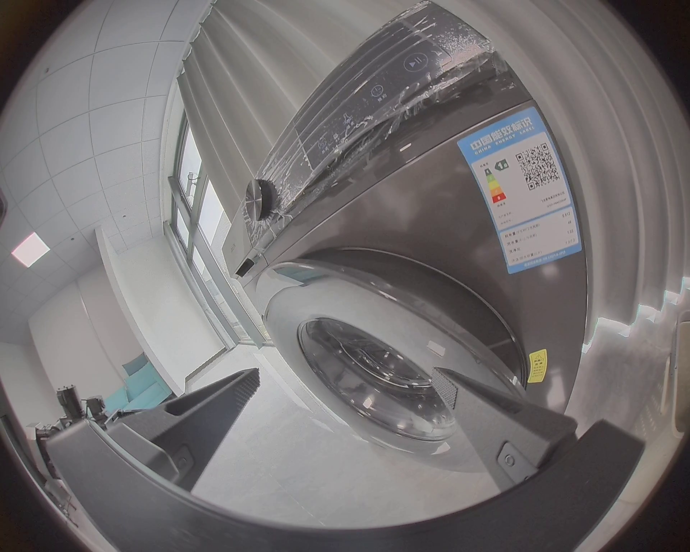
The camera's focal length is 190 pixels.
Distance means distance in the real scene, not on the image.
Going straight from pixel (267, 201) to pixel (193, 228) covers 2.9 m.
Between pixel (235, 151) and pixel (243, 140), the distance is 0.1 m.
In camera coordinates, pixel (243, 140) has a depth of 0.7 m.
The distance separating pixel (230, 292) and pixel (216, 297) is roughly 1.2 m.
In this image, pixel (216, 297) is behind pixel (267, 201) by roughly 2.9 m.
